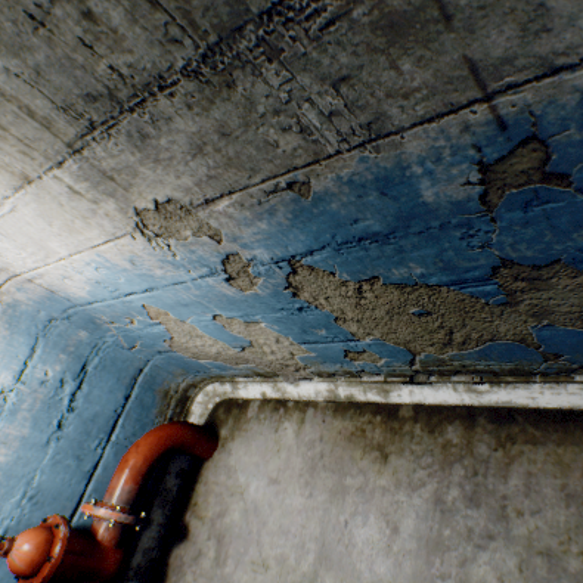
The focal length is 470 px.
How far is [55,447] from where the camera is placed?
9.79ft

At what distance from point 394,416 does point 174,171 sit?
1.77 meters

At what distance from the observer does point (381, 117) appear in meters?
1.03

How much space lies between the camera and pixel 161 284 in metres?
2.24

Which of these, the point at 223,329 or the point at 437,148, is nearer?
the point at 437,148

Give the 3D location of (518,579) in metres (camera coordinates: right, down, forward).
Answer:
(0.91, 1.15, 1.76)

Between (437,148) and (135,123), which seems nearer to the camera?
(437,148)

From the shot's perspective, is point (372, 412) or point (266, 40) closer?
point (266, 40)

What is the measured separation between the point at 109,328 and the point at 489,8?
2.85 meters

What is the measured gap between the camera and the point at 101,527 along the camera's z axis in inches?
113

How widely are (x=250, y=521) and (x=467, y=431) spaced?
145cm

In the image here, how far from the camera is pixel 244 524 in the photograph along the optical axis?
2.88 meters

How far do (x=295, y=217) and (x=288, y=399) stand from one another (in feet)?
6.28

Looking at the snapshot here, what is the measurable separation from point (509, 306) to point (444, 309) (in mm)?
233

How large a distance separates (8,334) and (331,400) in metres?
1.89

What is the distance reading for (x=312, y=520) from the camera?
2566mm

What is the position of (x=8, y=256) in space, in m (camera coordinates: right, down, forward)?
(-1.35, -0.17, 2.48)

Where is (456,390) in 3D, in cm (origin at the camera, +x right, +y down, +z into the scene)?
(83, 49, 225)

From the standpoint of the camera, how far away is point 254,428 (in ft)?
10.7

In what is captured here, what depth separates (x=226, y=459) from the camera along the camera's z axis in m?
3.28

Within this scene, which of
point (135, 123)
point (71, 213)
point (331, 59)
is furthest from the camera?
point (71, 213)

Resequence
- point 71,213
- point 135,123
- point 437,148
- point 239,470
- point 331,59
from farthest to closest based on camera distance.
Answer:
point 239,470 > point 71,213 > point 135,123 > point 437,148 > point 331,59

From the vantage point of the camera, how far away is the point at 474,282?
147 centimetres
